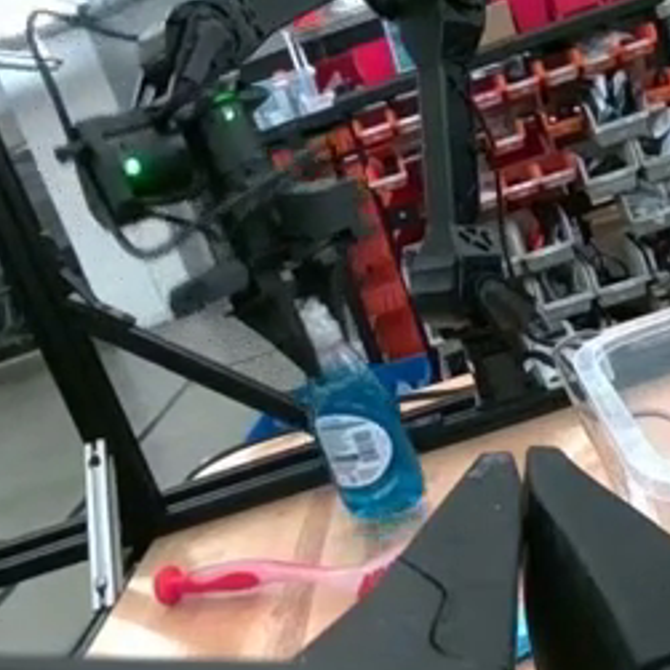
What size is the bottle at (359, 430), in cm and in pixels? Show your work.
Physical size ≈ 17.7 cm
Opposite edges: (308, 301), (394, 517)
Size in pixels = √((394 − 308)² + (517 − 301)²) = 232 px
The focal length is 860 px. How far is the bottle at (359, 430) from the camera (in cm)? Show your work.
Depth = focal length × physical size ÷ size in pixels = 860 × 17.7 ÷ 232 = 65.6 cm
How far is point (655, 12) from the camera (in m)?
2.174
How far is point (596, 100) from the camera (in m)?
2.168
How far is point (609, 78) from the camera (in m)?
2.158
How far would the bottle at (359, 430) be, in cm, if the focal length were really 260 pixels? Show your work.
Depth = focal length × physical size ÷ size in pixels = 260 × 17.7 ÷ 232 = 19.8 cm
